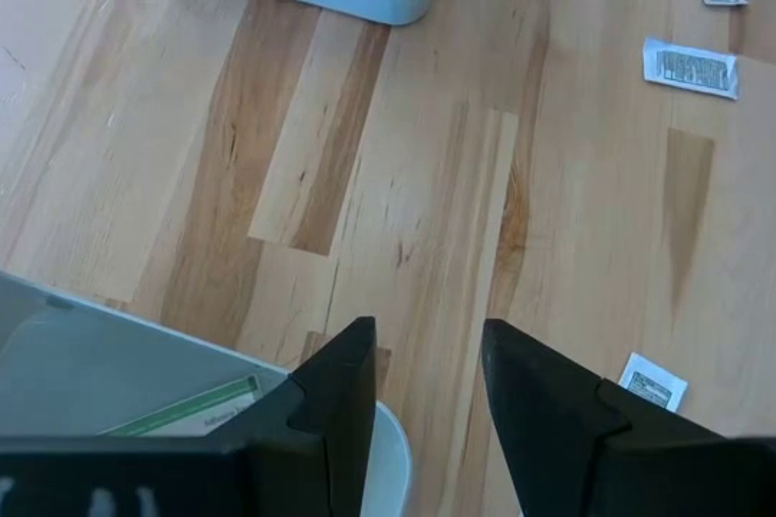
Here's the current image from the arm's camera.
To stack the small white packet at 683,66 on top of the green-and-white strip packet at 191,417, which way across the picture must the small white packet at 683,66 be moved, left or right?
1: left
2: right
1
From the camera's view, is it false that the green-and-white strip packet at 191,417 is to the left of the gripper?
1: yes
2: no
2
If someone behind the camera can't find the green-white strip, should I say check to the left or right of the small white packet at 683,66?
1: right
2: left
2
Hit the green-white strip from its left side, as seen in the image: would it move toward the picture's middle?
1: no
2: yes
2
